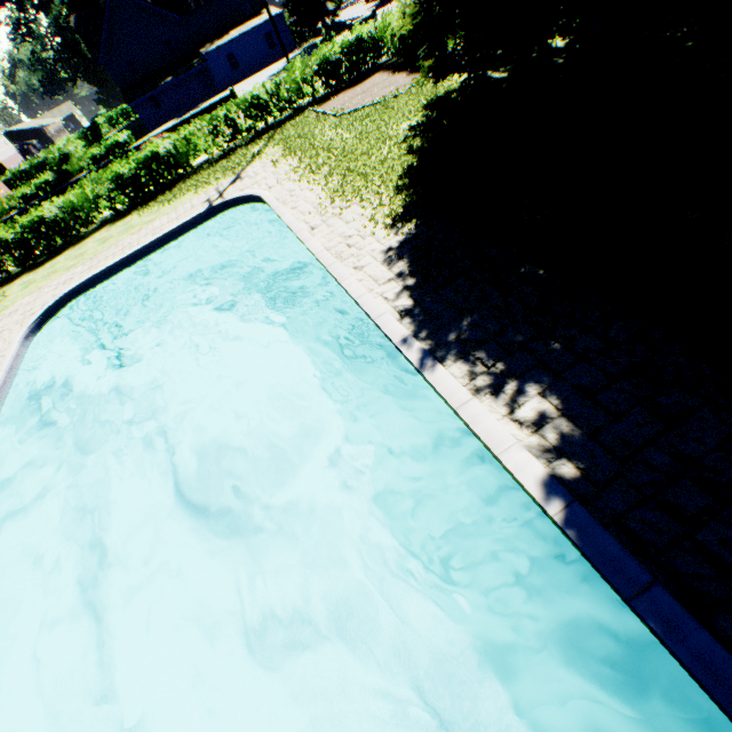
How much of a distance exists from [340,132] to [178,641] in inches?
676

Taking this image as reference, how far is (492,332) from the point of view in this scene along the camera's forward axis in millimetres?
5559

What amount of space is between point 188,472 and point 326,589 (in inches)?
202

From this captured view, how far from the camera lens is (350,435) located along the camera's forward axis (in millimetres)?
8211

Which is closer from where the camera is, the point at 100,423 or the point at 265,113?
the point at 100,423

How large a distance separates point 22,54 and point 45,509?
109790mm

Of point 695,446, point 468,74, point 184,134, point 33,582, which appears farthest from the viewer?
point 184,134

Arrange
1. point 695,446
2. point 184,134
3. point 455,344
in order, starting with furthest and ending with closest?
point 184,134
point 455,344
point 695,446

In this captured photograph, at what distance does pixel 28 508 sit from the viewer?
952 centimetres

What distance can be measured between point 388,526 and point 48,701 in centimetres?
700

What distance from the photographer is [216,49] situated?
40656 mm

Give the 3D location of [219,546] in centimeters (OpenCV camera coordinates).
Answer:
(-303, 372, 755)

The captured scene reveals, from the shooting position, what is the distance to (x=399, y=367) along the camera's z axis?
7488mm

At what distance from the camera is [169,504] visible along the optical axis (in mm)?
8844

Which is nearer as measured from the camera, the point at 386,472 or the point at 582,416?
the point at 582,416

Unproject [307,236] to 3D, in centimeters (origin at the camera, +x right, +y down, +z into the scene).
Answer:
(-159, -350, 986)

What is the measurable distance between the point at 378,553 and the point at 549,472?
3534mm

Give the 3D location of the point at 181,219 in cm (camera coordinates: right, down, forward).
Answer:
(-767, -610, 1520)

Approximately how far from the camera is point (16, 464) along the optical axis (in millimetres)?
9930

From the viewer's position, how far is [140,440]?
1109 cm

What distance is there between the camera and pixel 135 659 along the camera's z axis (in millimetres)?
6605

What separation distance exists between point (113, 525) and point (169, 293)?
10.2m

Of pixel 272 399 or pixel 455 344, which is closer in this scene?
pixel 455 344
